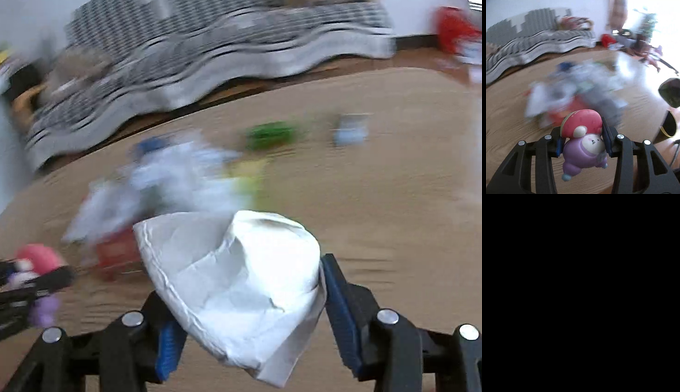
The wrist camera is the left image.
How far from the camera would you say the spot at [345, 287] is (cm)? 9.3 cm
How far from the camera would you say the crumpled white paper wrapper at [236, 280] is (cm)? 8.7 cm
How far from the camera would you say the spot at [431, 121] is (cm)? 34.0 cm
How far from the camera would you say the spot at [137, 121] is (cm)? 106.9 cm
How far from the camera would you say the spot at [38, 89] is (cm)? 116.2 cm
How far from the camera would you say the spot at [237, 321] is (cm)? 8.3 cm
